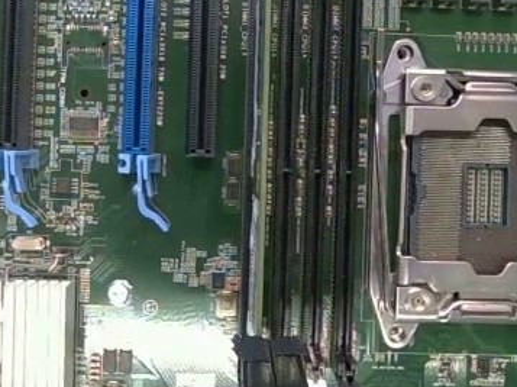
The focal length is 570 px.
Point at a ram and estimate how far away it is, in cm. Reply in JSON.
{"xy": [261, 122], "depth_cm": 18.6}
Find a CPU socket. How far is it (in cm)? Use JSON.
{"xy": [490, 173], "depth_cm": 19.0}
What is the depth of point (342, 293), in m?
0.190
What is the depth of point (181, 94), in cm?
19.1
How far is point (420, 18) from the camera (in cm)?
19.3
